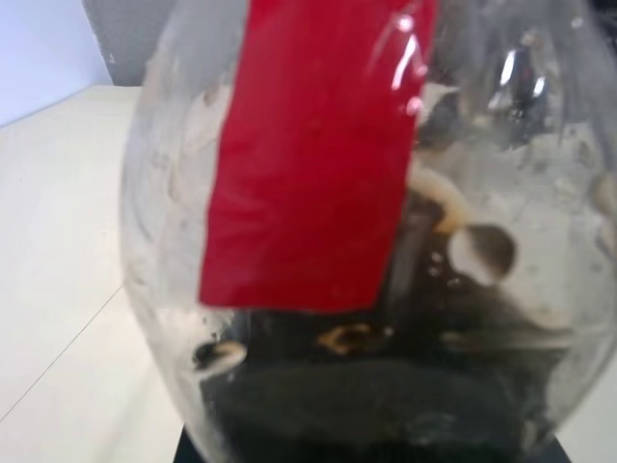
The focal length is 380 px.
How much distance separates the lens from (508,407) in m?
0.09

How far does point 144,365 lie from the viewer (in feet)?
0.72

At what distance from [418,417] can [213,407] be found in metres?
0.04

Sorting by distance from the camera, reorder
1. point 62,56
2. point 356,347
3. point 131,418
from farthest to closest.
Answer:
1. point 62,56
2. point 131,418
3. point 356,347

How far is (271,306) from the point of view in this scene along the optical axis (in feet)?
0.39

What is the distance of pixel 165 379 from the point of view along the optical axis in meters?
0.21

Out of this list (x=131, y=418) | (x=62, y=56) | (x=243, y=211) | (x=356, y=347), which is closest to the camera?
(x=356, y=347)

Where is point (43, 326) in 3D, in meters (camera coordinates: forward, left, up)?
(0.251, 0.176, -0.062)

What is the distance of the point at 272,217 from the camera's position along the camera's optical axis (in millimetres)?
123

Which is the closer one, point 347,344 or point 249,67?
point 347,344

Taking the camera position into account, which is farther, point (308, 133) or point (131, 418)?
point (131, 418)

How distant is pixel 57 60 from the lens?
2.102ft

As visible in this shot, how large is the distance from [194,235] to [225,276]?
0.082 ft

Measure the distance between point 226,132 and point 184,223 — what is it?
3.8cm

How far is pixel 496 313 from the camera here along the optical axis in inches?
4.62

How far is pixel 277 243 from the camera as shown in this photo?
4.78 inches

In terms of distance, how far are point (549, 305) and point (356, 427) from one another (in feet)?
0.29

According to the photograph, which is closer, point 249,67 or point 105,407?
point 249,67

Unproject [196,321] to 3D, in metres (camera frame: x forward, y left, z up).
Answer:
(0.122, 0.036, -0.028)

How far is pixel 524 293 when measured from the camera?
0.406ft

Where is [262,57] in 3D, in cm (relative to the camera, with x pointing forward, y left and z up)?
(13.6, 1.6, 6.3)

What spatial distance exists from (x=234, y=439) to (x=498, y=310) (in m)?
0.09

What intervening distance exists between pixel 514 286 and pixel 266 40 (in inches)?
4.75
